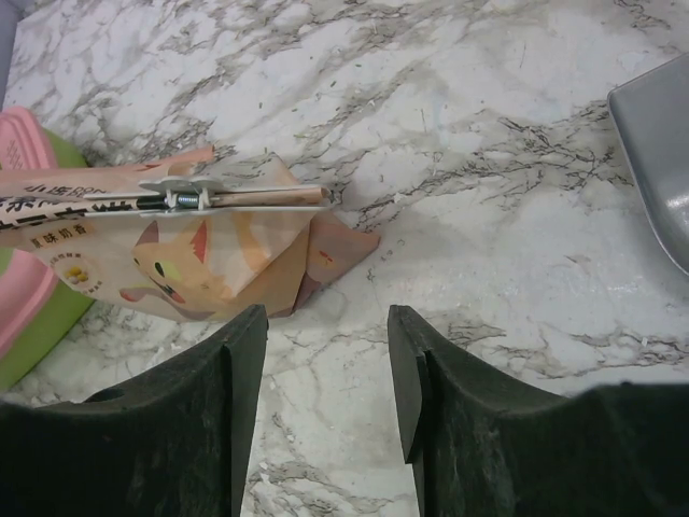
What is the distance between the camera and the spot at pixel (156, 276)? Roughly is fine. The range from the camera to the spot at pixel (156, 276) is 0.30 m.
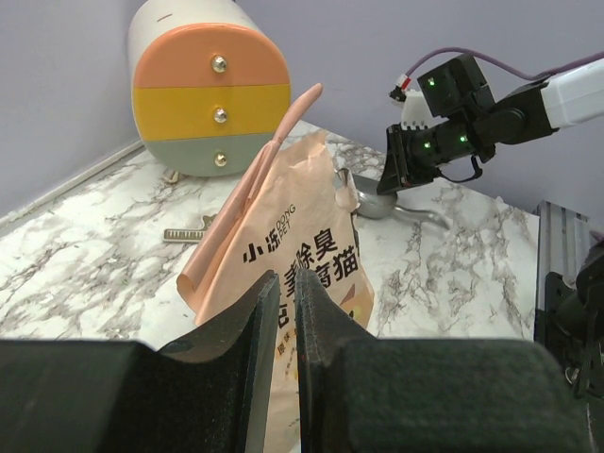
What is the distance between the camera and the spot at pixel (459, 231)? Roughly is fine. The range from the camera to the spot at pixel (459, 231) is 0.65 m.
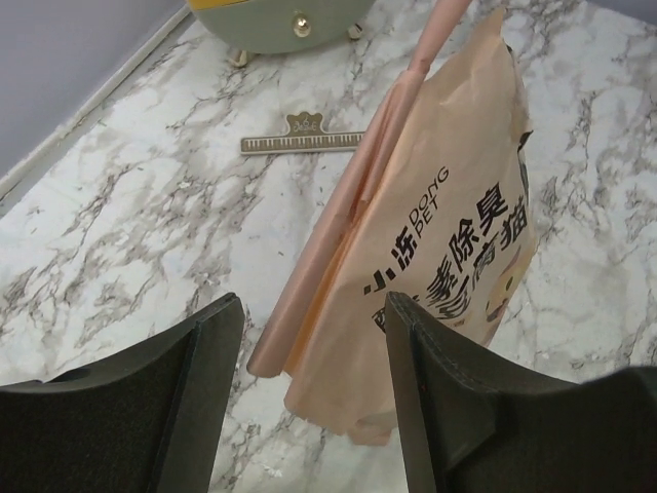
What is the distance between the camera and the spot at pixel (582, 338)? Roughly is fine. The range from the camera to the spot at pixel (582, 338) is 0.38 m.
